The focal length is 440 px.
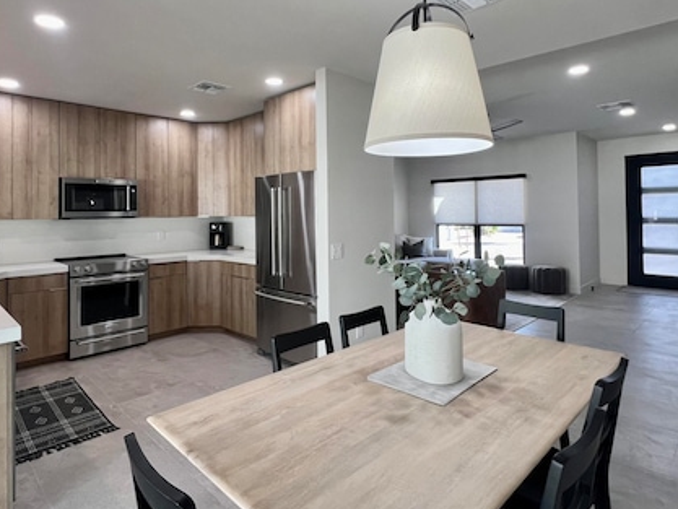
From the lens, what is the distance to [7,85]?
11.8 feet

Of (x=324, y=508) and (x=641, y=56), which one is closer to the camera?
(x=324, y=508)

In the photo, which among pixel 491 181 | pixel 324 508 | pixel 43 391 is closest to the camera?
pixel 324 508

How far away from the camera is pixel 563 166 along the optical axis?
23.7 ft

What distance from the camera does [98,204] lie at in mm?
4491

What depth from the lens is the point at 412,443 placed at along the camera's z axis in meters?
1.30

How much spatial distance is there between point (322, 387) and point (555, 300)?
249 inches

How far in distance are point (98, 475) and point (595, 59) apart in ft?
15.2

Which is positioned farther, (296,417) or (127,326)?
(127,326)

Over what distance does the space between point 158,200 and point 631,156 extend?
25.2 ft

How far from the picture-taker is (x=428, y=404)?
1.55m

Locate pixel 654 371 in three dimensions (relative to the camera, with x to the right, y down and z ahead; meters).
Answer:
(2.69, 0.97, 4.04)

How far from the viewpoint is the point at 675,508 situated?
91.3 inches

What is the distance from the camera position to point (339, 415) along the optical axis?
1.46 m

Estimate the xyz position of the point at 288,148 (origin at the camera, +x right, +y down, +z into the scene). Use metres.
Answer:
(-0.48, -0.99, 3.94)

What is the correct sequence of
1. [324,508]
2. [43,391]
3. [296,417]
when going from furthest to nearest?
[43,391]
[296,417]
[324,508]

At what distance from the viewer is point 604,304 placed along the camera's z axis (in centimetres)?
660

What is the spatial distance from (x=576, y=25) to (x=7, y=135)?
478cm

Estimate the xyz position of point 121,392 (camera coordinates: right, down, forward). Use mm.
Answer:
(-1730, 1068, 3501)

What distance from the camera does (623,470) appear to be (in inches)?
103

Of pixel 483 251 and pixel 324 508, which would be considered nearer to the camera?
pixel 324 508

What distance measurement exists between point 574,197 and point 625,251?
1632 mm

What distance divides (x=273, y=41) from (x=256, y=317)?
9.16 ft
